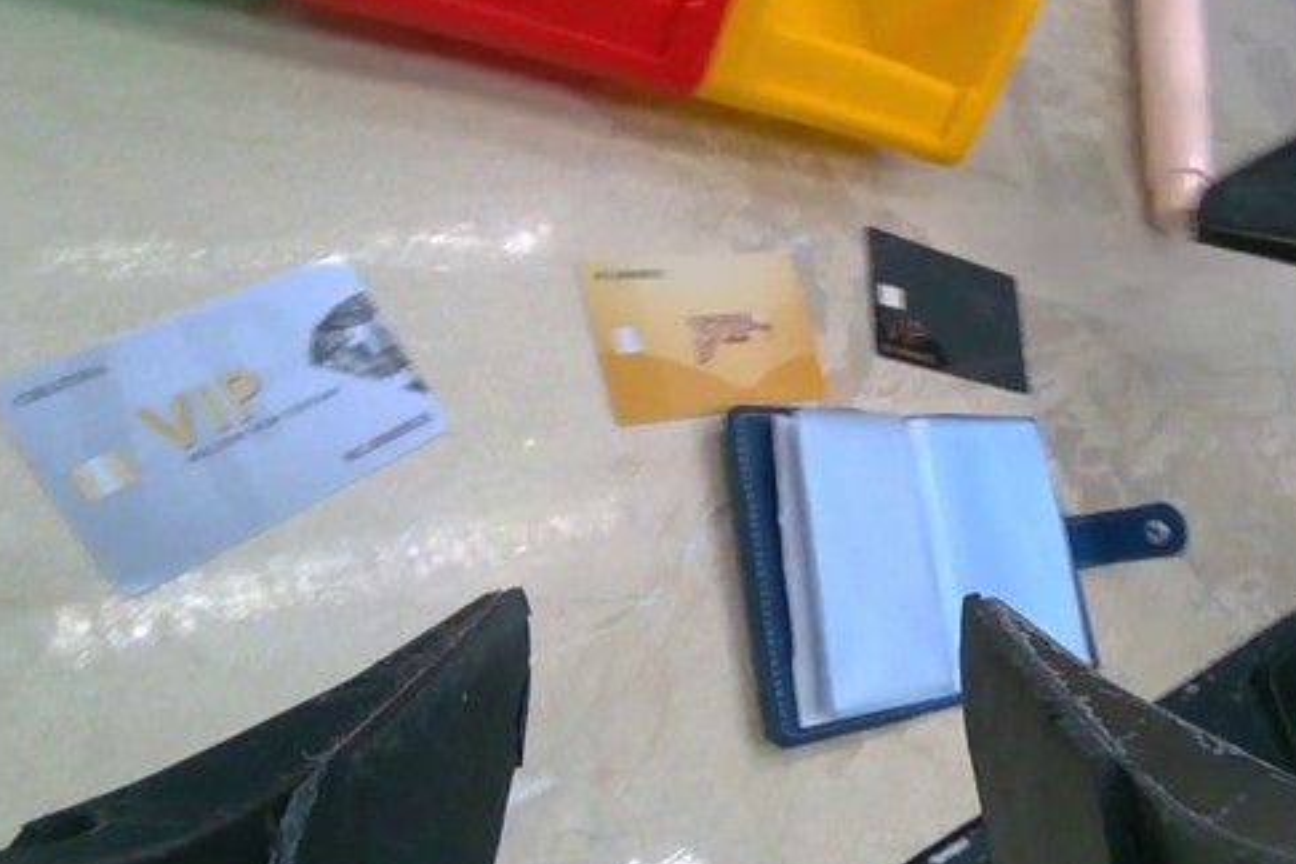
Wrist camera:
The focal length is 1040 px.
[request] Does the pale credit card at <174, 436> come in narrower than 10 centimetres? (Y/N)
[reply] Y.
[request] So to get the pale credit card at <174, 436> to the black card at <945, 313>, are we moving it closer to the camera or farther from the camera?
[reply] farther
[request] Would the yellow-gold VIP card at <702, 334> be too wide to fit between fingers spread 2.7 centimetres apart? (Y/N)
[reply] Y.
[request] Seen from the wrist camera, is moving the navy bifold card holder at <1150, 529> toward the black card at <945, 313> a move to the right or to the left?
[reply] left
